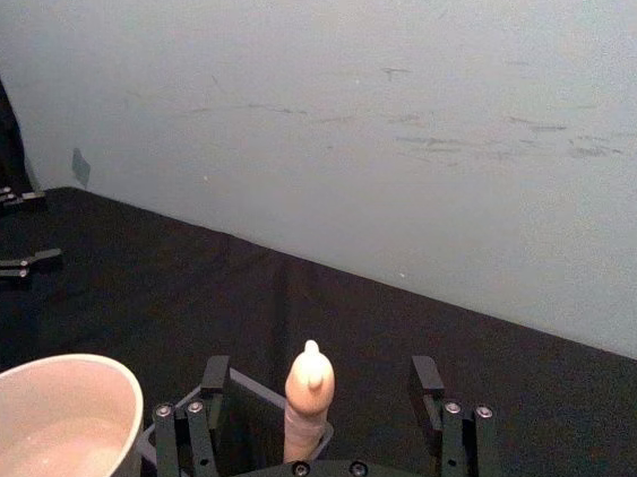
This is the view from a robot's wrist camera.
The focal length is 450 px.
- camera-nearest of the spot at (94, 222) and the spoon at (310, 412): spoon at (310, 412)
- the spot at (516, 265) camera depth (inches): 16
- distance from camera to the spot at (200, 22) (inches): 19
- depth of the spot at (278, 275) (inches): 20
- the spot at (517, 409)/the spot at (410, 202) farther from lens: spot at (410, 202)
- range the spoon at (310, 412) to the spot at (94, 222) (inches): 25
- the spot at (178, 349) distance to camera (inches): 16
